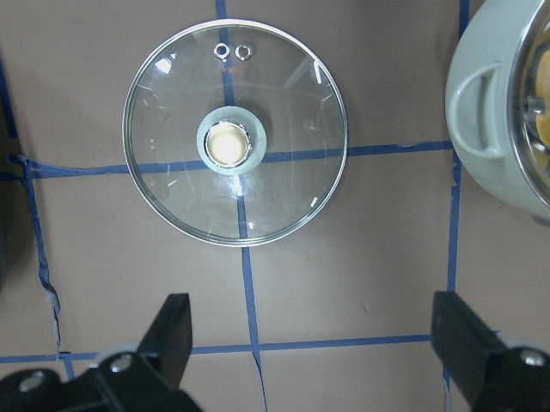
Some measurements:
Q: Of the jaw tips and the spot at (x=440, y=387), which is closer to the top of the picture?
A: The jaw tips.
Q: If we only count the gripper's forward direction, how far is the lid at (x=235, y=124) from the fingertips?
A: Approx. 229 millimetres.
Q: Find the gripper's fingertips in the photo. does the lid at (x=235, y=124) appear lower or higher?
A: Higher.
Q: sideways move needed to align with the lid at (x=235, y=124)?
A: 59 millimetres to the left.
